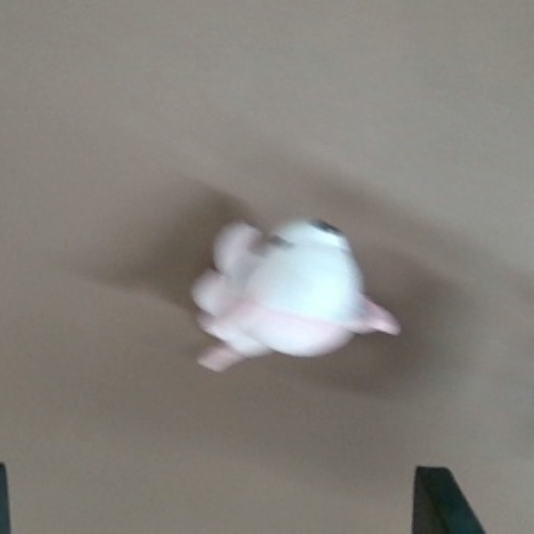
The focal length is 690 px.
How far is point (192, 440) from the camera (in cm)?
72.4
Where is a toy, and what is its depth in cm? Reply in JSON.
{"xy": [281, 291], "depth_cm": 54.3}
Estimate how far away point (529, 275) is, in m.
0.833
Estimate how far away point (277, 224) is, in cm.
69.5
